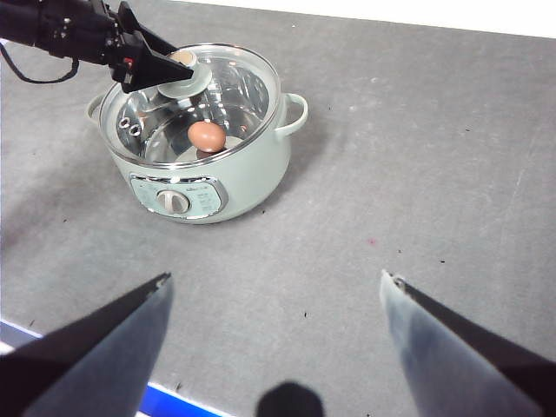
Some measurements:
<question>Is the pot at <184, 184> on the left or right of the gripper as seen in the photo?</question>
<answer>left</answer>
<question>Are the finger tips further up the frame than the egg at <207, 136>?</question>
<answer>no</answer>
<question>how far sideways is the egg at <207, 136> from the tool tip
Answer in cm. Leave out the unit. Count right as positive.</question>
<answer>-10</answer>
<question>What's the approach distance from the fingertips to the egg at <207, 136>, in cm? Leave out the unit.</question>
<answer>40</answer>
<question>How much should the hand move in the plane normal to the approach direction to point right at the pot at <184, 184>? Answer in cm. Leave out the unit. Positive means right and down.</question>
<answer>-12, 7</answer>
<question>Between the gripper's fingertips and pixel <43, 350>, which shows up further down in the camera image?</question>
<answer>pixel <43, 350></answer>
